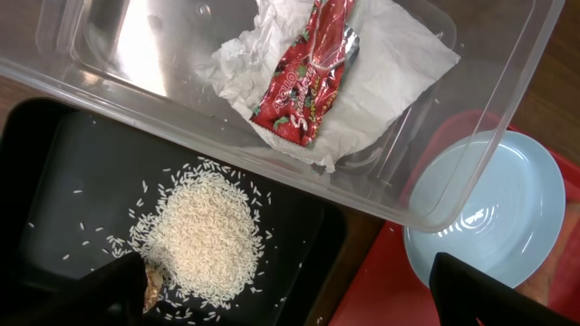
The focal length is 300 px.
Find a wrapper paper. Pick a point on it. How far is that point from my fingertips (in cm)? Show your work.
Where the fingertips would meet: at (287, 268), depth ≈ 9.5 cm
Wrapper paper: at (313, 73), depth ≈ 23.6 cm
Forward = object depth − fingertip depth = 23.6 − 9.5 = 14.1 cm
Right of the fingertips ≈ 1.9 cm
Down from the fingertips ≈ -10.7 cm
Distance = √(forward² + right² + down²) = √(14.1² + 1.9² + (-10.7)²) = 17.8 cm
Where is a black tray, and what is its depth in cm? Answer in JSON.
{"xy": [54, 155], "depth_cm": 24.7}
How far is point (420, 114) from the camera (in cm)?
28.7
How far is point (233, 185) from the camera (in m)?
0.273
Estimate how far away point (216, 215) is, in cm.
27.5
